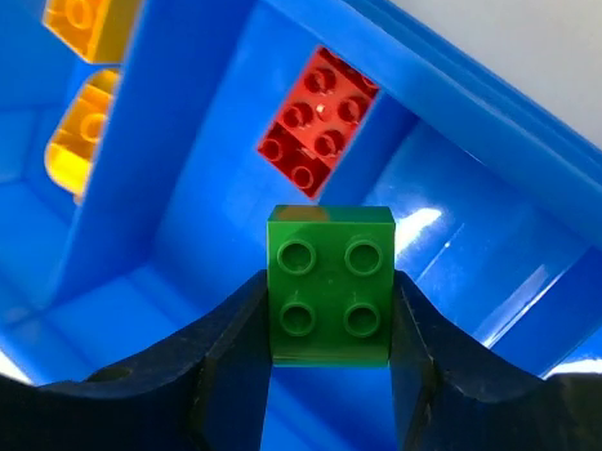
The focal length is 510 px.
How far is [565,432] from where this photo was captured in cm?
3.2

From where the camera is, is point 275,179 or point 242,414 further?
point 275,179

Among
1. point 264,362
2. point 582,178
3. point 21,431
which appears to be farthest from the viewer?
point 264,362

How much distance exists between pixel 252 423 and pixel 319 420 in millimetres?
155

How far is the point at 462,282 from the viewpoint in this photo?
0.197 metres

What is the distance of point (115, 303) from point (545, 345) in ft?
0.651

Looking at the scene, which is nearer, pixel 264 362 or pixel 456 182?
pixel 264 362

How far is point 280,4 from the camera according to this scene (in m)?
0.114

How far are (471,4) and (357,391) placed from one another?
0.570ft

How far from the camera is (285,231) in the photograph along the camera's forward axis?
126 millimetres

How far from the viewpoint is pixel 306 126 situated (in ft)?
0.617

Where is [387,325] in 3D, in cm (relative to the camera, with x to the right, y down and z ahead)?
(2.3, 2.6, 13.0)

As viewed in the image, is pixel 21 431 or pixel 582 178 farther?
pixel 582 178

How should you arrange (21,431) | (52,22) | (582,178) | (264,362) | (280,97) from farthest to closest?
(52,22), (280,97), (264,362), (582,178), (21,431)

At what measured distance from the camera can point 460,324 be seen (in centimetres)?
20.2

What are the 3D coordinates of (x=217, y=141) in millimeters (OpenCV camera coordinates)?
(-38, -39, 237)

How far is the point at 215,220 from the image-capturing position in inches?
9.93

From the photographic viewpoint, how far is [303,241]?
12.4cm

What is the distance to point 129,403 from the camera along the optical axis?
0.177 ft

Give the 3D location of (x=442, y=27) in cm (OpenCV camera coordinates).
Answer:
(5.1, -7.1, 17.7)

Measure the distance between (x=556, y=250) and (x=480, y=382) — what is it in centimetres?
12.5

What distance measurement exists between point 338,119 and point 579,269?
4.02 inches

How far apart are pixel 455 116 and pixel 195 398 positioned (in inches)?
2.84
